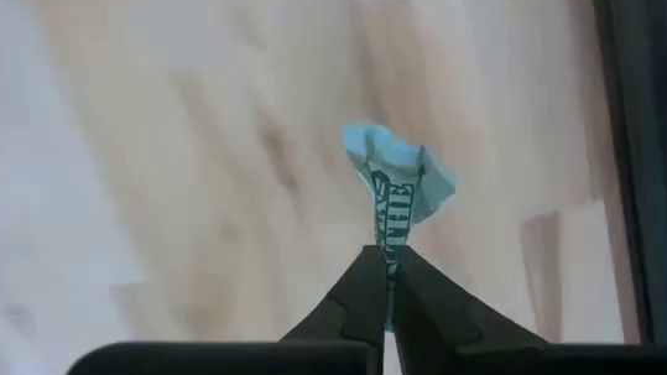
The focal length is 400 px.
the wooden table located at <136, 152> distance to camera:
0.182 m
far object the crumpled green-and-white sachet located at <400, 183> vs the point at <431, 227>:
the point at <431, 227>
the wooden table located at <136, 152> to the point at <496, 271> straight line:
0.175 m
farther item, the point at <649, 128> vs the point at <496, 271>:
the point at <496, 271>
